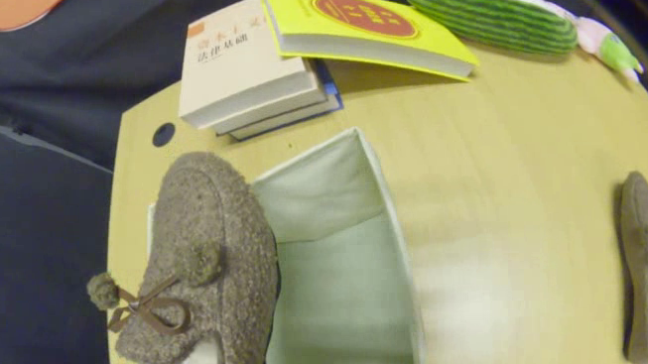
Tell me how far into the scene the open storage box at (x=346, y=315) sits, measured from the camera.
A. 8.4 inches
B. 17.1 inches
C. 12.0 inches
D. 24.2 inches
C
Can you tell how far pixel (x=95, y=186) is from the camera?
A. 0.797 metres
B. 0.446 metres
A
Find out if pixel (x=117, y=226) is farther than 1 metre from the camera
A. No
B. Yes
A
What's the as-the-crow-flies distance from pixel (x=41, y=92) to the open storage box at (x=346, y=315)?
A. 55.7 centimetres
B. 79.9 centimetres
B
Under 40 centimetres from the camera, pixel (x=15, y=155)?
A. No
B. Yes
A
